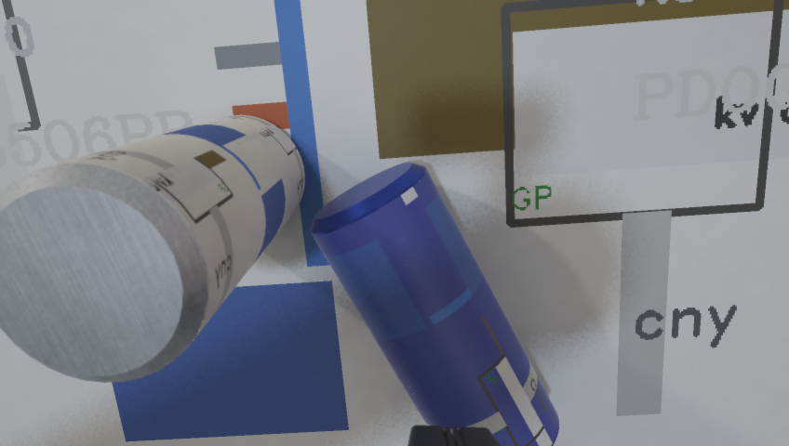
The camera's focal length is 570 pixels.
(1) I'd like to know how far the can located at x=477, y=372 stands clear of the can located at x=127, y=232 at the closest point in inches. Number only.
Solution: 0.4
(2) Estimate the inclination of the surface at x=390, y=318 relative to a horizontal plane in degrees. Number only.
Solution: 25
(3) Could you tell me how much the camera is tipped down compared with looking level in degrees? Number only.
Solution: 74
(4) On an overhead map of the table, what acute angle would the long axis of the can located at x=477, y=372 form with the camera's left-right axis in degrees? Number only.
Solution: 61
